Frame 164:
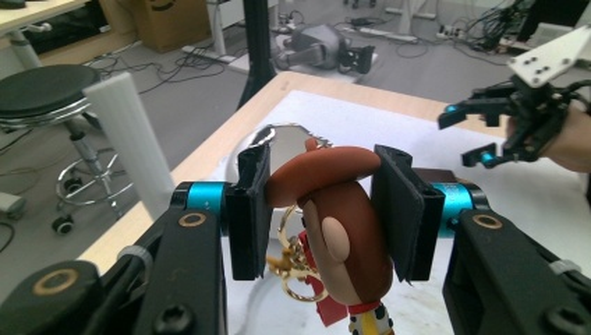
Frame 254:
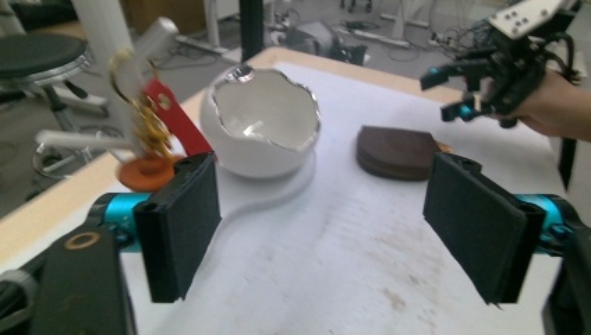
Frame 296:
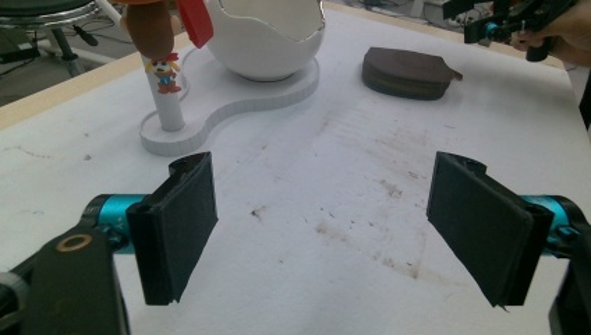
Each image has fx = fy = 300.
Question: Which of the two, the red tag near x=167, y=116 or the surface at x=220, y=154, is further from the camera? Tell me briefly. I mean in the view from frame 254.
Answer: Probably the surface at x=220, y=154.

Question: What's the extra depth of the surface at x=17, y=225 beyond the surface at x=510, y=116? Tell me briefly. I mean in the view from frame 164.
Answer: Something like 74.2 cm.

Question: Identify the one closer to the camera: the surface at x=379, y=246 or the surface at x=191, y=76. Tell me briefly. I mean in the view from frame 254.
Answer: The surface at x=379, y=246, it seems.

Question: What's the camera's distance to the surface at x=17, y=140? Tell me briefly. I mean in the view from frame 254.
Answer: Around 133.4 cm.

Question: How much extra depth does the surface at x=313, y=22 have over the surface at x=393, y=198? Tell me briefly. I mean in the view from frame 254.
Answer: The gap is 162.4 cm.

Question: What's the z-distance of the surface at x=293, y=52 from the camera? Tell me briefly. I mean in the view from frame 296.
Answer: Looks like 30.1 cm.

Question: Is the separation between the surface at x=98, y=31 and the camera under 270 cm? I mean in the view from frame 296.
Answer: Yes.

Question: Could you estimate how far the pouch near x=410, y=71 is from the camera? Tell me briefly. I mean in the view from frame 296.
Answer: It's 36.0 cm away.

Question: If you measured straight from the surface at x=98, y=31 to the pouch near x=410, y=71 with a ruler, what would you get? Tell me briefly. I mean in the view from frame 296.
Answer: roughly 215.6 cm

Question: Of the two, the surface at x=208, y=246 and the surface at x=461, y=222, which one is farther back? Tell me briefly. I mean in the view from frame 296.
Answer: That's the surface at x=208, y=246.

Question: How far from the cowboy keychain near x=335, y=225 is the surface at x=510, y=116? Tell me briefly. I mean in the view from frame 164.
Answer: My estimate is 41.1 cm.

